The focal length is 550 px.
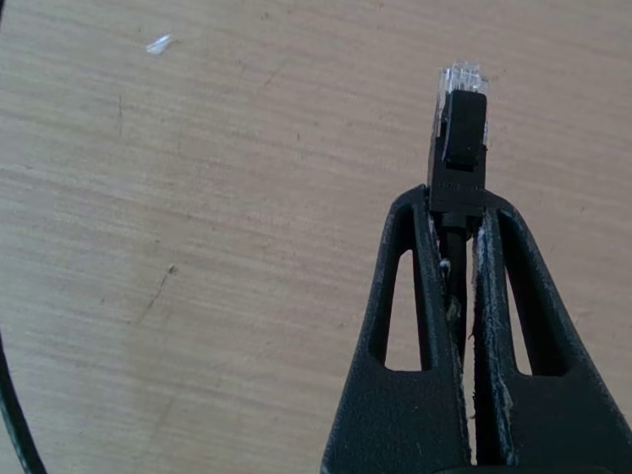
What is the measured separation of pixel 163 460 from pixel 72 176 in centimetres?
14.0

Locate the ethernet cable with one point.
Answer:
(460,135)

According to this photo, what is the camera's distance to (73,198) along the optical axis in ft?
0.935

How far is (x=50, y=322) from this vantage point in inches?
10.73

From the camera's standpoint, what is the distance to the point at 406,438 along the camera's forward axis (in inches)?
2.89

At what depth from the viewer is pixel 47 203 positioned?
28.5cm

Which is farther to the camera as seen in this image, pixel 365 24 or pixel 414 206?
pixel 365 24

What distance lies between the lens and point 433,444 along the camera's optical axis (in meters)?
0.072

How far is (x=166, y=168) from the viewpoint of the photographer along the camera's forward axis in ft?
0.930

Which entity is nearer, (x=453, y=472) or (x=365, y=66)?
(x=453, y=472)

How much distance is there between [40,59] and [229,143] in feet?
0.340

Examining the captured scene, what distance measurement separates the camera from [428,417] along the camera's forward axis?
7.6 centimetres

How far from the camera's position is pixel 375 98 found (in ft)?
0.921

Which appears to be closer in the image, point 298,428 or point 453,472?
point 453,472

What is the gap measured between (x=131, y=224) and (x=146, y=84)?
7.1 centimetres

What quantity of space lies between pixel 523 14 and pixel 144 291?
0.245 metres

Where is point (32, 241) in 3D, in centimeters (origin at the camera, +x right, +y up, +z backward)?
(-13.0, -0.2, -28.2)

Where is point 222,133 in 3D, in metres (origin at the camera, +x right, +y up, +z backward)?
(-0.045, 0.052, -0.284)
